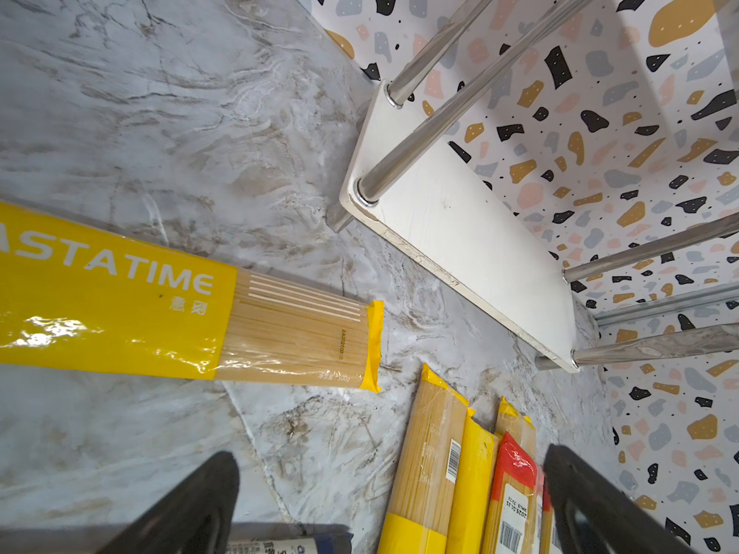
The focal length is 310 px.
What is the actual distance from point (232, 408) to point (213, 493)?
0.188 metres

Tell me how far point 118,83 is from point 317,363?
10.60 inches

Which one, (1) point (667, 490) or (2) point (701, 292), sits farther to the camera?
(2) point (701, 292)

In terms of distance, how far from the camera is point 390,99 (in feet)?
1.283

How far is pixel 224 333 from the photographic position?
0.239m

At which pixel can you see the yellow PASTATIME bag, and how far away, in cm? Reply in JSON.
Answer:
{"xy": [147, 307], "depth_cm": 21.7}

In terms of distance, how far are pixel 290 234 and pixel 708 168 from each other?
694mm

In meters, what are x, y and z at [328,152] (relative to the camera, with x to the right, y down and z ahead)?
(-0.049, -0.141, 0.393)

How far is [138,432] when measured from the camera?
215mm

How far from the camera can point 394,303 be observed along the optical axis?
0.384 meters

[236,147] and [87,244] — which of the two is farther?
[236,147]

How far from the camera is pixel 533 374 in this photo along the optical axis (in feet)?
1.756

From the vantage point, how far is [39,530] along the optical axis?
0.587ft

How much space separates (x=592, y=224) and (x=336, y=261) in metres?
0.598

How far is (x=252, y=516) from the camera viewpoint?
235mm

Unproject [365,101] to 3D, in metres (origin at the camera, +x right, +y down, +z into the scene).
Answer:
(-0.005, -0.240, 0.470)

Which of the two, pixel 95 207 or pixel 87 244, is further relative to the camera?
pixel 95 207

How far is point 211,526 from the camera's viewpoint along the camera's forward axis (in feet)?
0.268
